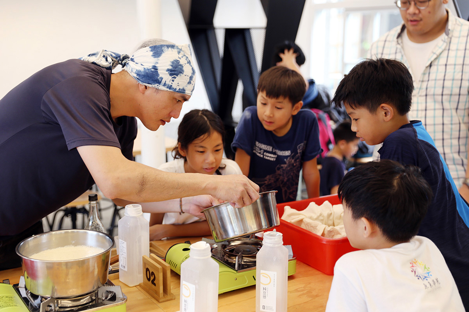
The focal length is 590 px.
- What's the minimum gripper opening that fits around the large metal pot at [65, 270]?
Options: 0.36 meters | 0.20 meters
- 0.20 meters
- Does the white plastic bottle at [133, 245] measure wider than 0.03 meters across?
Options: Yes | No
- Yes
- Longest side of the wooden number stand — how long?
Options: 0.13 meters | 0.08 meters | 0.05 meters
- 0.13 meters
- is the wooden number stand thinner than 0.036 meters across
Options: Yes | No
- No
